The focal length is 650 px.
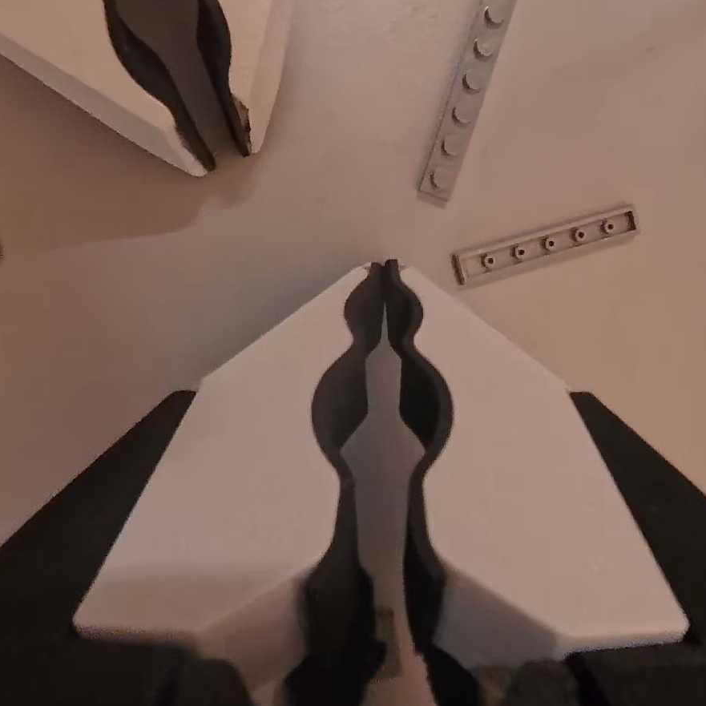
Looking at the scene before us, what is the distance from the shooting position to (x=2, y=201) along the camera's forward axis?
0.14 m

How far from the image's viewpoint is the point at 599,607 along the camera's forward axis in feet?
0.22

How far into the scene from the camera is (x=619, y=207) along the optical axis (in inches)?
6.26

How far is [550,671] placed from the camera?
60 millimetres

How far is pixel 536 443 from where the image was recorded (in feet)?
0.28

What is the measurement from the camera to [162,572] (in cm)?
7.1

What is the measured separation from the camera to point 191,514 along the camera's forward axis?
77 mm

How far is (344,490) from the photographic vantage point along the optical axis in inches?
3.14
